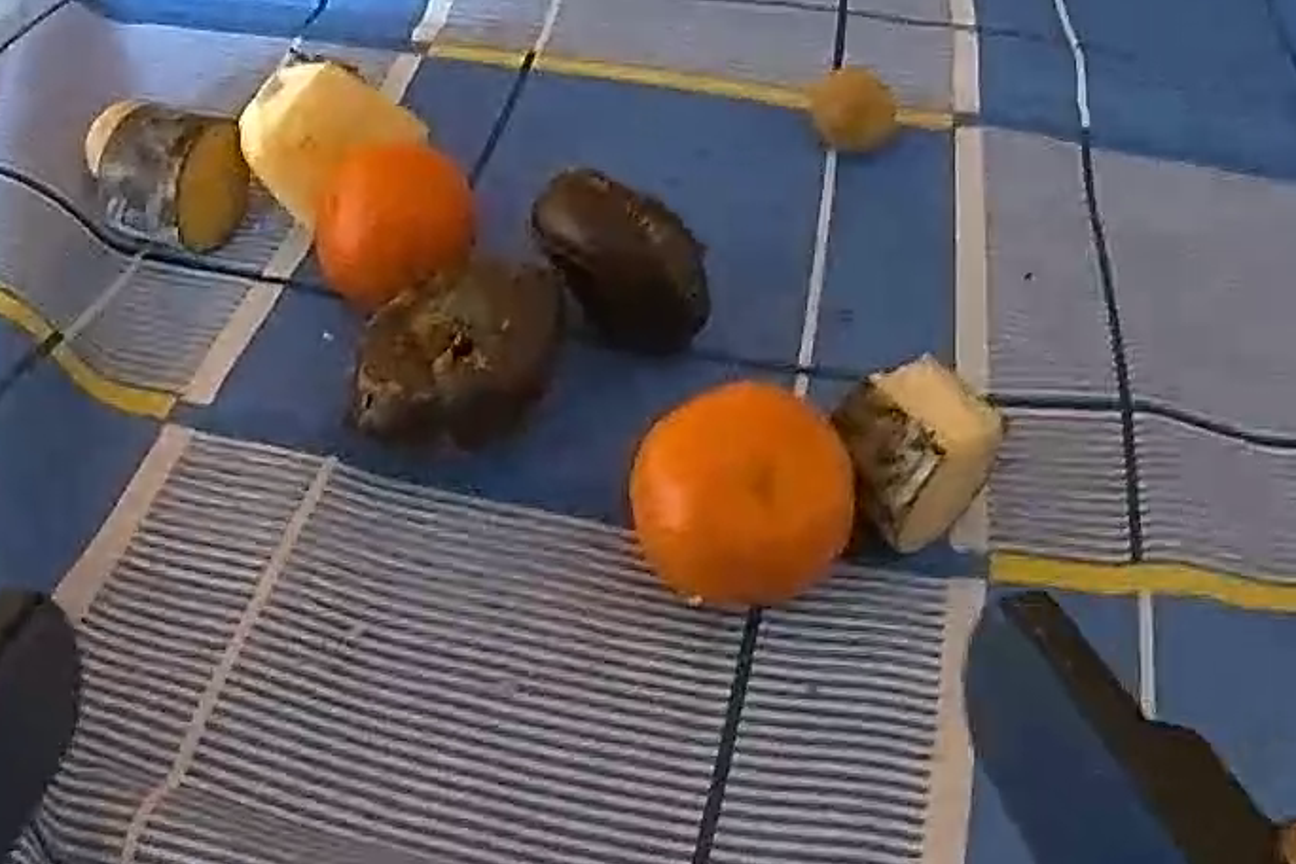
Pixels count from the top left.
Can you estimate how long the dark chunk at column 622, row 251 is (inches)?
approx. 1.8 in
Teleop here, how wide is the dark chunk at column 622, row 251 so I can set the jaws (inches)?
approx. 1.1 in
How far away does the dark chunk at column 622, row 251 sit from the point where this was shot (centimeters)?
approx. 24.8 cm
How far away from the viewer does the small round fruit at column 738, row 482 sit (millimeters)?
approx. 199 mm
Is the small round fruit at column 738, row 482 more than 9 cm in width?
no
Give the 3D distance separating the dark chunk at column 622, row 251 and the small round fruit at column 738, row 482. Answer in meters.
approx. 0.066 m
